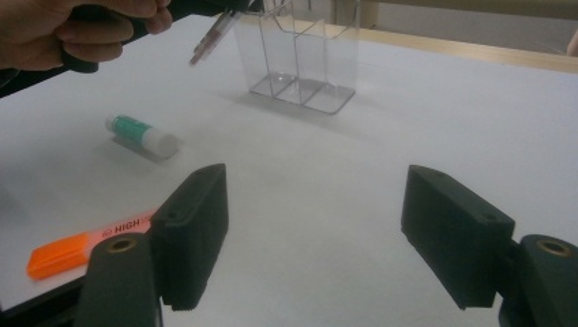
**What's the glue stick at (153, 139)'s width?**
2.2 cm

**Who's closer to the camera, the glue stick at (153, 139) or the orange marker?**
the orange marker

